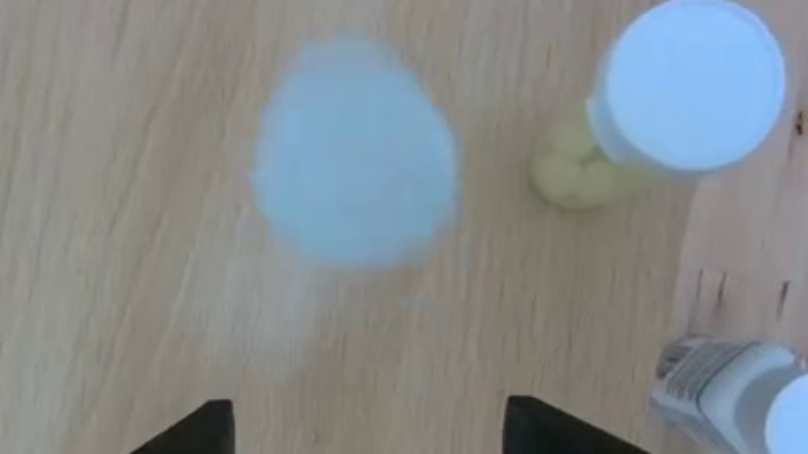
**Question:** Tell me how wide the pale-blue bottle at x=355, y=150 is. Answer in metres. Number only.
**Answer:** 0.049

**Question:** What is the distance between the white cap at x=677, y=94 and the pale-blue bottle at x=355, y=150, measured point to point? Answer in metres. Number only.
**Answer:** 0.077

